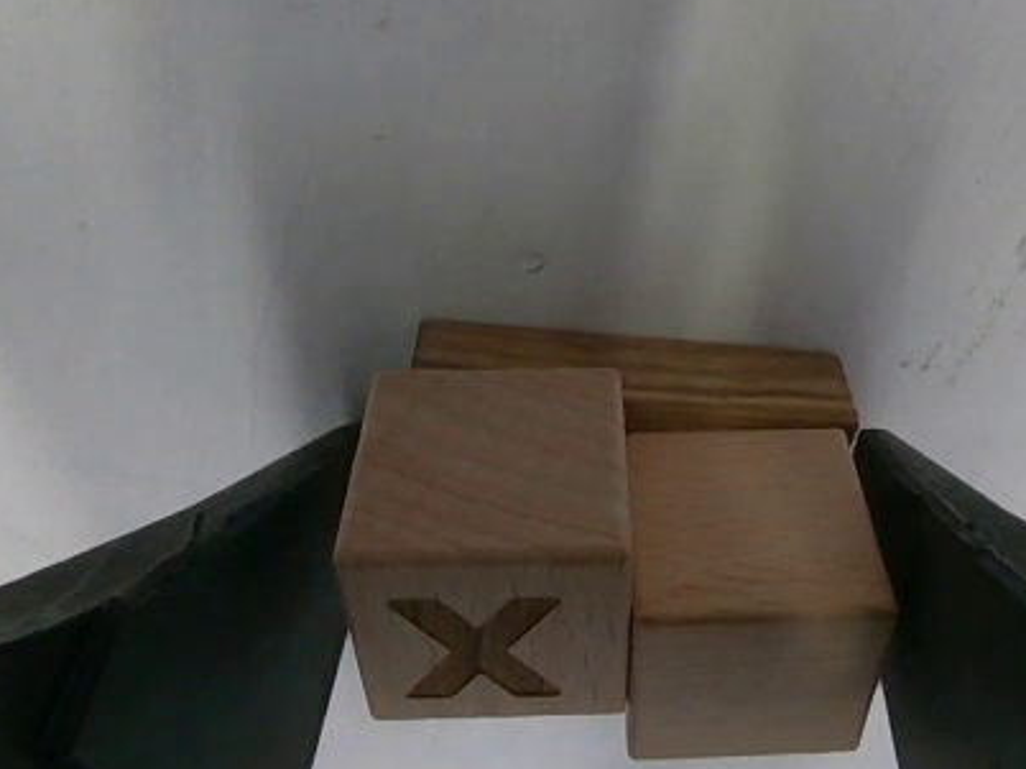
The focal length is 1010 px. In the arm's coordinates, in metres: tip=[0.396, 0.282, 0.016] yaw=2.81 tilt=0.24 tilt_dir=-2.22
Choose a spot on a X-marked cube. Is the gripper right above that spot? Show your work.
X-marked cube: at (486, 576)
Spot straight below the gripper: (609, 446)
Error right in the image ≈ -0.014 m
Error up in the image ≈ 0.023 m (measured in the arm's xy plane; from this camera angle, the point appears below the landing spot)
Image right, in the arm's axes = (cos(yaw), sin(yaw)) = (cos(2.81), sin(2.81)) = (-0.946, 0.326)
Image up, in the arm's axes = (-sin(yaw), cos(yaw)) = (-0.326, -0.946)
Move = error right * image right + error up * image up = -0.014 * (-0.946, 0.326) + 0.023 * (-0.326, -0.946) = (0.006, -0.026) m
Target = tip + move = (0.396, 0.282) + (0.006, -0.026) = (0.402, 0.256) m
Length of the move = sqrt(0.006^2 + (-0.026)^2) = 0.027 m
Lined up (within 0.02 m)? 0.027 >= 0.02, so no
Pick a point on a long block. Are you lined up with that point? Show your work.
Long block: at (636, 384)
Spot straight below the gripper: (609, 446)
Error right in the image ≈ 0.003 m
Error up in the image ≈ 0.019 m
Image right, in the arm's axes = (cos(yaw), sin(yaw)) = (cos(2.81), sin(2.81)) = (-0.946, 0.326)
Image up, in the arm's axes = (-sin(yaw), cos(yaw)) = (-0.326, -0.946)
Move = error right * image right + error up * image up = 0.003 * (-0.946, 0.326) + 0.019 * (-0.326, -0.946) = (-0.009, -0.017) m
Target = tip + move = (0.396, 0.282) + (-0.009, -0.017) = (0.387, 0.265) m
Length of the move = sqrt((-0.009)^2 + (-0.017)^2) = 0.019 m
Lined up (within 0.02 m)? 0.019 < 0.02, so yes
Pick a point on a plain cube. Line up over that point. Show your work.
Plain cube: at (754, 588)
Spot straight below the gripper: (609, 446)
Error right in the image ≈ 0.015 m
Error up in the image ≈ 0.016 m (measured in the arm's xy plane; from this camera angle, the point appears below the landing spot)
Image right, in the arm's axes = (cos(yaw), sin(yaw)) = (cos(2.81), sin(2.81)) = (-0.946, 0.326)
Image up, in the arm's axes = (-sin(yaw), cos(yaw)) = (-0.326, -0.946)
Move = error right * image right + error up * image up = 0.015 * (-0.946, 0.326) + 0.016 * (-0.326, -0.946) = (-0.019, -0.010) m
Target = tip + move = (0.396, 0.282) + (-0.019, -0.010) = (0.377, 0.272) m
Length of the move = sqrt((-0.019)^2 + (-0.010)^2) = 0.021 m
Already lined up (within 0.02 m)? 0.021 >= 0.02, so no
